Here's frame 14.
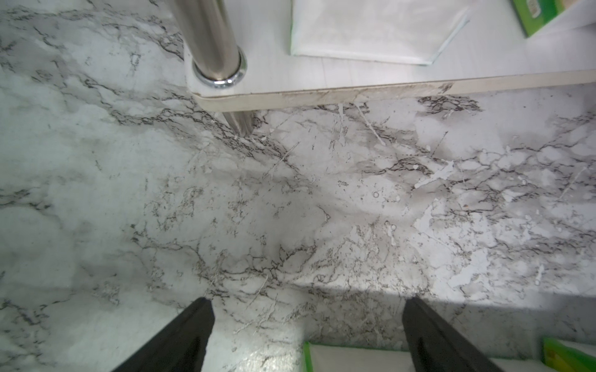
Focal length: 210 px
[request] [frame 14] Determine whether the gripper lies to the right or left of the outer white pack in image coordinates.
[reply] left
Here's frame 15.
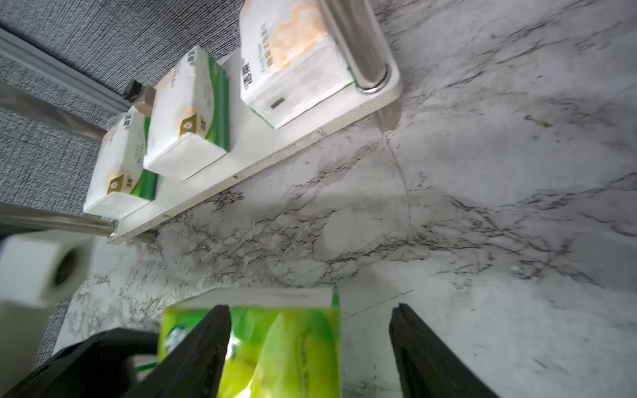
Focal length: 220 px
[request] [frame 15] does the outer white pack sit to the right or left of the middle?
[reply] left
